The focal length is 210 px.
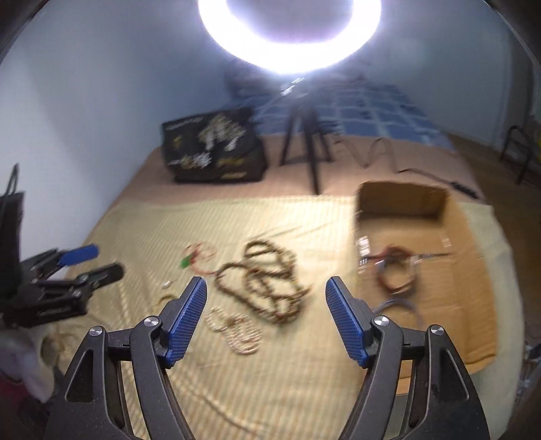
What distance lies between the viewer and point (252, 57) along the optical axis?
236 millimetres

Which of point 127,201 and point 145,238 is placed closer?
point 145,238

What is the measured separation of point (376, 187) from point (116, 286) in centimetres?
46.1

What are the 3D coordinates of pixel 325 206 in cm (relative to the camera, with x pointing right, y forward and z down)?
(9.8, 33.2, -3.0)

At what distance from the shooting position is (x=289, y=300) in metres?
0.240

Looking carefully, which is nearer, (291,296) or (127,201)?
(291,296)

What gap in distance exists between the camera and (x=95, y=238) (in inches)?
15.49

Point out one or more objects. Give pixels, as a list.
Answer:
- thin blue-grey bangle (395, 306)
- long brown bead necklace (266, 284)
- reddish-brown bracelet (394, 270)

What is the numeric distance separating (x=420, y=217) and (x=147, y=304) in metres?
0.453

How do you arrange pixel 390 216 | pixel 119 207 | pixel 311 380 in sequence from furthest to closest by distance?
1. pixel 119 207
2. pixel 390 216
3. pixel 311 380

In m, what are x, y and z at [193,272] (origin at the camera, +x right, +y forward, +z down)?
(-0.108, 0.293, 0.071)

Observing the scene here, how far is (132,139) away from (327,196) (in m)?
0.615

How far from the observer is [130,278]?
0.303m

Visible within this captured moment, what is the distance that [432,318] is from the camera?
17.3cm

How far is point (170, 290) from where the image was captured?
27.9 cm

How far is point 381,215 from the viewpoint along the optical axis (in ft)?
0.948

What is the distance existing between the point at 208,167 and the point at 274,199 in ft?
0.525

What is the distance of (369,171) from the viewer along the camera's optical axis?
38.3cm
